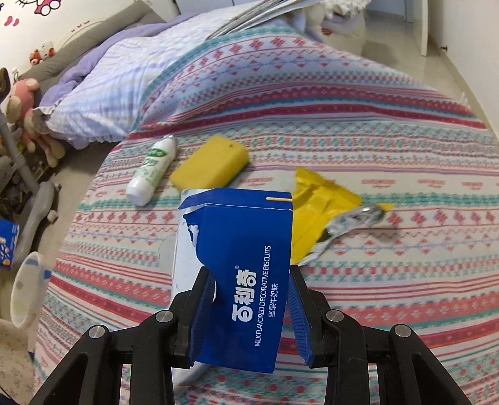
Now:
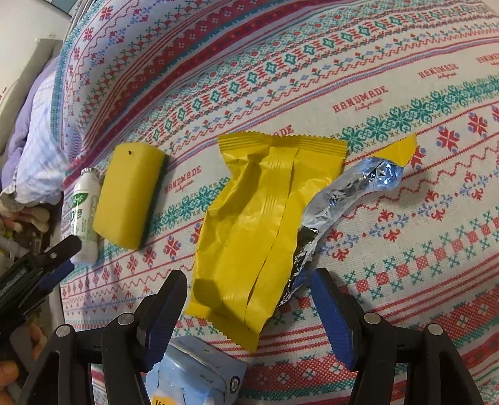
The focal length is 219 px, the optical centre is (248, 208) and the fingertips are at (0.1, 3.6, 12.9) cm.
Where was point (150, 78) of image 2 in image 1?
[252, 103]
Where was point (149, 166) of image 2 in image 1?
[238, 161]
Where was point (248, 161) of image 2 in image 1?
[308, 187]
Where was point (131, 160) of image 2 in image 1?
[229, 151]
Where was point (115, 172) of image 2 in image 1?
[209, 152]
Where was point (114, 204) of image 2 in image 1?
[202, 170]
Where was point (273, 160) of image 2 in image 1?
[320, 192]
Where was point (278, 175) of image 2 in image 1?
[320, 201]
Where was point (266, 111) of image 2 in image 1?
[323, 166]
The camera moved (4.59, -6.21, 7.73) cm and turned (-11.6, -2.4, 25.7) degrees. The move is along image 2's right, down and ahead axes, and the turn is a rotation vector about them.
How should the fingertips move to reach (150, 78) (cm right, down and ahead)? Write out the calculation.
In image 1: (252, 103)
Lens distortion: too large to triangulate
Depth by eye ≈ 18.1 cm
Right of the camera ≈ -10.1 cm
Down from the camera ≈ -13.4 cm
Offset = (right, down, depth) - fingertips = (-10.1, -13.4, 18.1) - (0.1, 3.6, 12.9) = (-10.2, -17.0, 5.2) cm
Between the fingers? no
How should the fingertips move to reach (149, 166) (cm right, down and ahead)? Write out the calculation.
In image 1: (238, 161)
Lens distortion: too large to triangulate
Depth by eye ≈ 15.8 cm
Right of the camera ≈ -7.8 cm
Down from the camera ≈ -3.3 cm
Offset = (right, down, depth) - fingertips = (-7.8, -3.3, 15.8) - (0.1, 3.6, 12.9) = (-7.9, -6.9, 2.9) cm
Between the fingers? no
